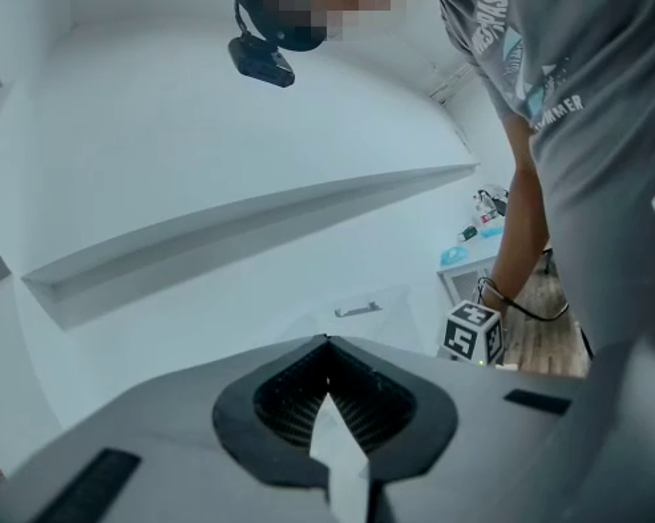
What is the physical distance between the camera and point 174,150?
18.70 inches

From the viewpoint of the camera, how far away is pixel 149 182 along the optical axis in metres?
0.426

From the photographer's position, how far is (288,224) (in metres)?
0.812

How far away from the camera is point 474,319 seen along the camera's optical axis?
24.1 centimetres

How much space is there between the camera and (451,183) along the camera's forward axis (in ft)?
6.084

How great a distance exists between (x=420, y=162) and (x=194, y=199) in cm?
146.5

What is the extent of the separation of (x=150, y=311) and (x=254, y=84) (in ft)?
3.328

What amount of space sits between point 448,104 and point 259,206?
452.1 cm

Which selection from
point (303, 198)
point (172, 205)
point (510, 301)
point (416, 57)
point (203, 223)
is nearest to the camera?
point (510, 301)

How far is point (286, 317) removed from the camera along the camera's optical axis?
0.718m

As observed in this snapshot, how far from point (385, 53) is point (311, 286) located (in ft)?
9.160

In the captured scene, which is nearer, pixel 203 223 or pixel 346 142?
pixel 203 223

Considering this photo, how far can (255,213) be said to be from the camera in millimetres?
742

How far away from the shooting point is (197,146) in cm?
51.8

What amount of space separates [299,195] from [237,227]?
27.9 cm

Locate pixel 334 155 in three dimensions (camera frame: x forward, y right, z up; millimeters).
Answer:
(841, 31, 485)

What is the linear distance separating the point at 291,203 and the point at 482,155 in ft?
13.322

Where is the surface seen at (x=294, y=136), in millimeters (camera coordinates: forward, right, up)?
(746, -144, 532)

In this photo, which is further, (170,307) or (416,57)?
(416,57)

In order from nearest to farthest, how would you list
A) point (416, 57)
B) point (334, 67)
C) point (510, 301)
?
1. point (510, 301)
2. point (334, 67)
3. point (416, 57)

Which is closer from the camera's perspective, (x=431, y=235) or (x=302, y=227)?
(x=302, y=227)

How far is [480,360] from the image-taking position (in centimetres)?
22.5

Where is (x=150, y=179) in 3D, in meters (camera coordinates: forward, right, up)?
(0.428, -0.503, 0.216)
